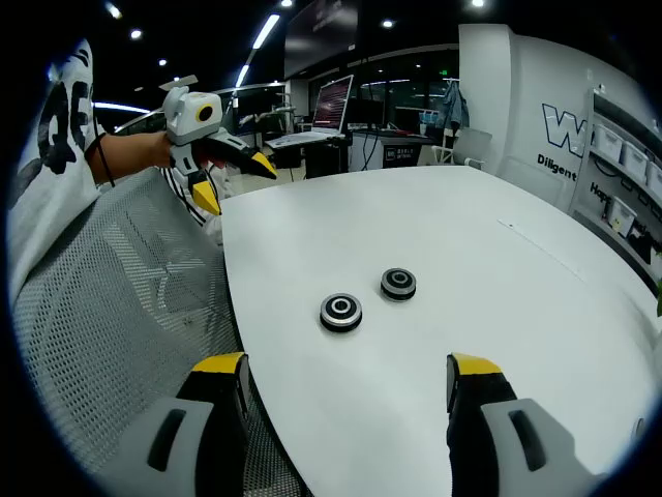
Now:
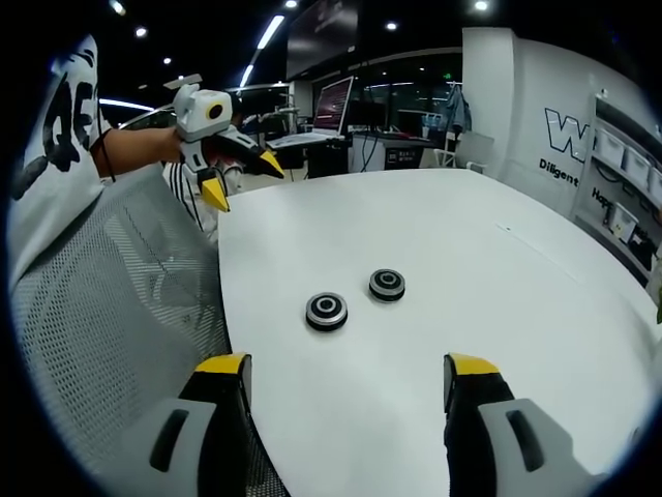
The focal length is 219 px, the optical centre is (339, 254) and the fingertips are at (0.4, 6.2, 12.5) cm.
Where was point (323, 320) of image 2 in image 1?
[338, 321]
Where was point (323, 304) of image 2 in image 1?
[337, 305]
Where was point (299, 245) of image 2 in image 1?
[305, 246]
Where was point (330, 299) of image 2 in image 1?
[344, 300]
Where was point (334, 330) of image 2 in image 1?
[349, 331]
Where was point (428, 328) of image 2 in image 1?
[439, 326]
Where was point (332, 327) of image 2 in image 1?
[347, 328]
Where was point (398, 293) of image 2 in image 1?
[410, 292]
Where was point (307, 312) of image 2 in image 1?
[322, 313]
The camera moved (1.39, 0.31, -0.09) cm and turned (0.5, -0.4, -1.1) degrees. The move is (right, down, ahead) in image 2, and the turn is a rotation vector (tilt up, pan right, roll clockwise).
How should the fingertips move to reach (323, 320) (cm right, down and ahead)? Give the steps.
Same point in image 1: (338, 321)
Lens distortion: small
Corrected for the turn = (338, 321) rotated by (-0.5, 0.4, 1.1) degrees = (338, 323)
Shift in x = 338 - 323 = 15 px
Pixels from centre = 338 - 339 = -1 px
Depth = (focal length · move right - pixels from centre · move ahead) / shift = (219 · 1.39 - (-1) · (-0.09)) / 15 = (304.41 - 0.09) / 15 = 304.32 / 15 = 20.3 cm
Right of the camera ≈ -1.6 cm
Down from the camera ≈ 6.4 cm
From the fingertips = (right, down, depth) - fingertips = (-1.6, 6.4, 20.3) - (0.4, 6.2, 12.5) = (-2.0, 0.2, 7.8) cm
Between the fingers? no
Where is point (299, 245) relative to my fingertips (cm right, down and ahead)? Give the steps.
Same point in image 1: (305, 246)
Lens distortion: small
Corrected for the turn = (305, 246) rotated by (-0.5, 0.4, 1.1) degrees = (307, 247)
Shift in x = 307 - 299 = 8 px, too small to triangulate
Estimated depth ≈ 34.4 cm
Right of the camera ≈ -6.4 cm
Down from the camera ≈ -1.3 cm
From the fingertips = (right, down, depth) - fingertips = (-6.4, -1.3, 34.4) - (0.4, 6.2, 12.5) = (-6.8, -7.5, 21.9) cm
Between the fingers? no
